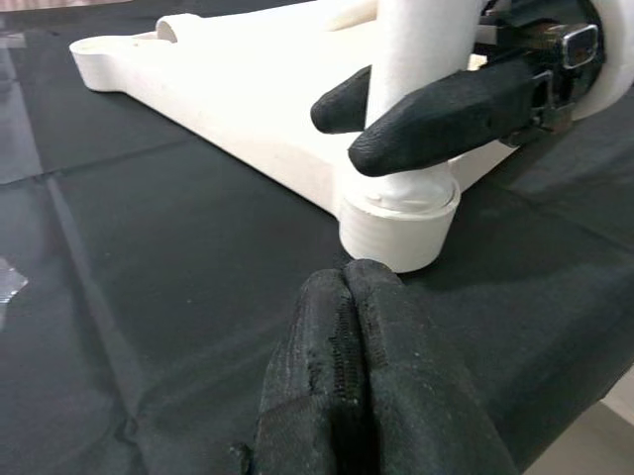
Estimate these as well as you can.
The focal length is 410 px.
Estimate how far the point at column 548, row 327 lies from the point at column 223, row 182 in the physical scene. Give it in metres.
Around 0.187 m
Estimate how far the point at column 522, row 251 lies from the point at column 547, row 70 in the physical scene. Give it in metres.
Around 0.097 m
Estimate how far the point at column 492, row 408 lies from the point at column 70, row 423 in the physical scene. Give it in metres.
Around 0.139 m
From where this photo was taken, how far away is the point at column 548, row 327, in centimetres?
Around 16.7 cm
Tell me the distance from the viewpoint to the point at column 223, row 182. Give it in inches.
Around 9.7 in
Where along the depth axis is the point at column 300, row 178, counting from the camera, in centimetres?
Around 22.2 cm
